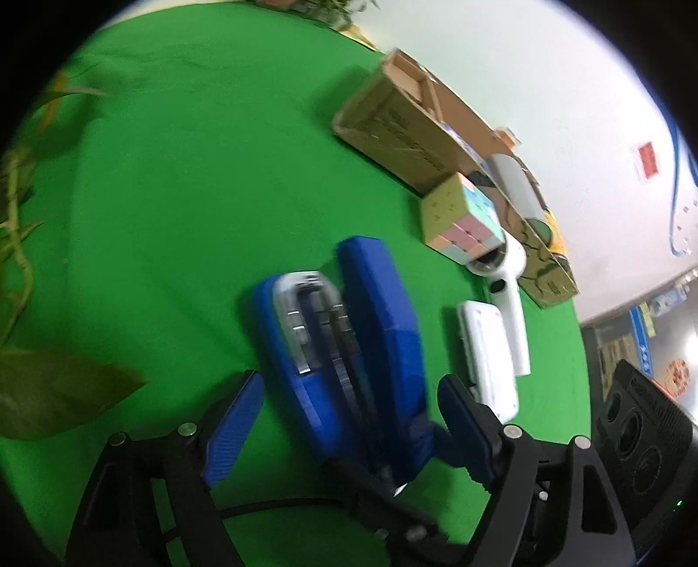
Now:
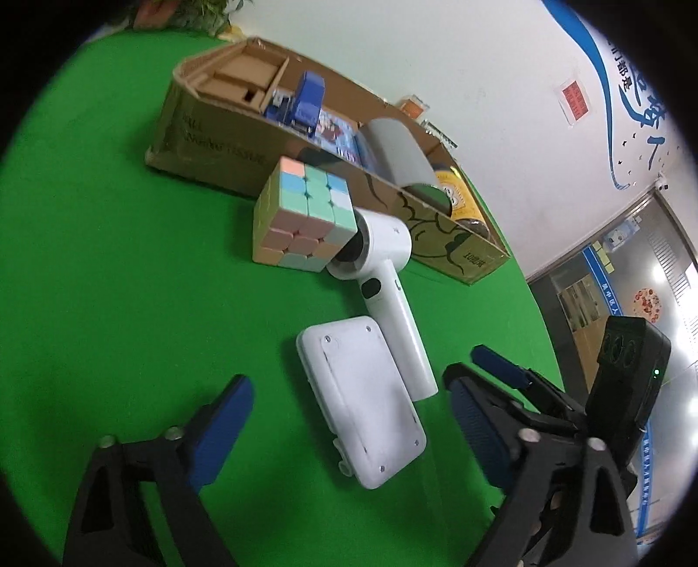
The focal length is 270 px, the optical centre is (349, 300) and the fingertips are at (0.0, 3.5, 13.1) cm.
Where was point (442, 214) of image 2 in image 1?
[544, 245]
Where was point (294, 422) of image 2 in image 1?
[446, 368]
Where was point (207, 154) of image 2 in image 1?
[400, 148]
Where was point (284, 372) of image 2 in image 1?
[441, 329]
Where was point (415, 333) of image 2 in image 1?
[523, 328]
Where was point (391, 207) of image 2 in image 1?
[513, 230]
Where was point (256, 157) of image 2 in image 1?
[438, 165]
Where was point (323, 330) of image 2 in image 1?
[475, 305]
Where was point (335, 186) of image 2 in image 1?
[489, 205]
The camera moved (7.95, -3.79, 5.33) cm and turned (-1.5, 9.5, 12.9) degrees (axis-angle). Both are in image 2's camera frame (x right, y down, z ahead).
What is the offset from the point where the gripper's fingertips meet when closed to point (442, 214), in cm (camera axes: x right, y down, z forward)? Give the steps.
In image 1: (544, 245)
Lens distortion: too large to triangulate
Depth: about 23.1 cm
Right of the camera: about 8.6 cm
Down from the camera: about -8.0 cm
From the fingertips = (right, down, depth) - fingertips = (8.6, -8.0, 23.1) - (0.0, 3.5, 13.1) = (8.6, -11.5, 10.0) cm
Between the fingers? no
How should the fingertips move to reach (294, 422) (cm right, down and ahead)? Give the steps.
In image 1: (446, 368)
Lens distortion: too large to triangulate
Depth: about 14.4 cm
Right of the camera: about -3.2 cm
Down from the camera: about 7.1 cm
From the fingertips = (right, down, depth) - fingertips = (-3.2, 7.1, 14.4) - (0.0, 3.5, 13.1) = (-3.2, 3.6, 1.3) cm
Between the fingers? no
